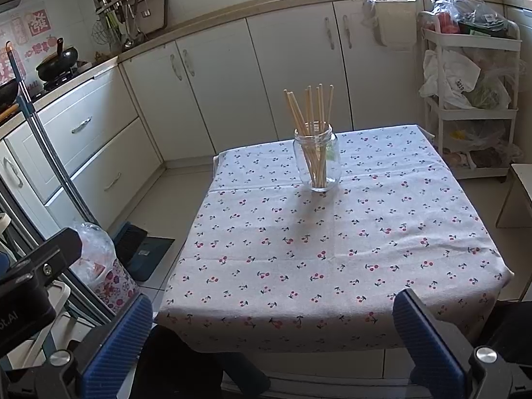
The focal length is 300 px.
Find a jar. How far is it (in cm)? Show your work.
Position in the image: (318, 153)
Edges: (295, 161), (339, 153)
Apparent size = √((339 − 295)² + (161 − 153)²) = 45 px
Physical size ≈ 8.4 cm
Depth = focal length × physical size ÷ apparent size = 300 × 8.4 ÷ 45 = 56.0 cm
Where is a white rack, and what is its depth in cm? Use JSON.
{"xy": [444, 40], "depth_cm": 73.5}
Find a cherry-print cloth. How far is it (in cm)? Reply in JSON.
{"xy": [280, 264], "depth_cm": 44.8}
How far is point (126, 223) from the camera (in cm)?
103.2
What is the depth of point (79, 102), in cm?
108.8
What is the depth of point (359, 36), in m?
1.023
